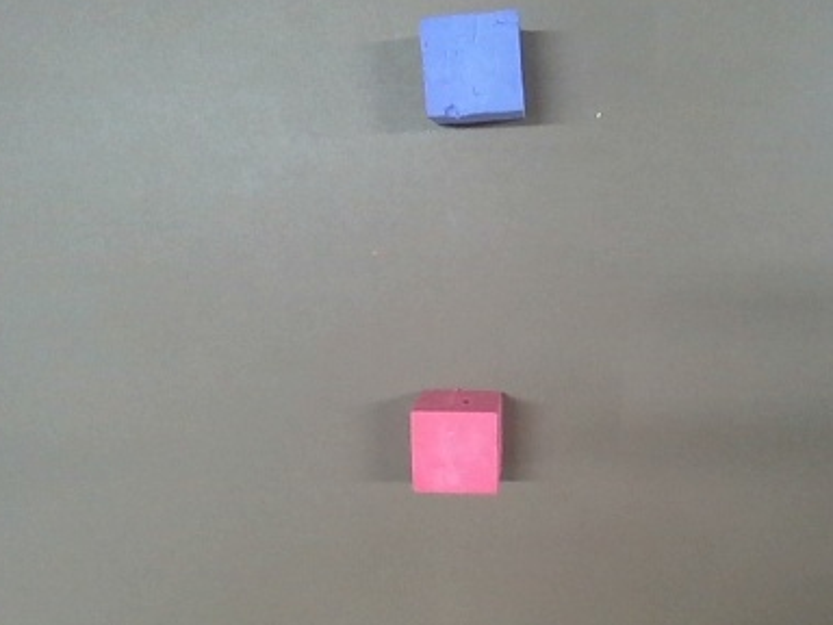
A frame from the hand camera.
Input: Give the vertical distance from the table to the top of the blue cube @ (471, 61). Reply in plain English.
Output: Its top is 6.1 centimetres up.
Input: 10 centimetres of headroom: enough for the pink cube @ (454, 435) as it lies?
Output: Yep.
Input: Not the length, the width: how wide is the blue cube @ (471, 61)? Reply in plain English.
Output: Maybe 5.9 centimetres.
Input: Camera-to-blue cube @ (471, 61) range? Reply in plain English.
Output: It's 51.5 centimetres away.
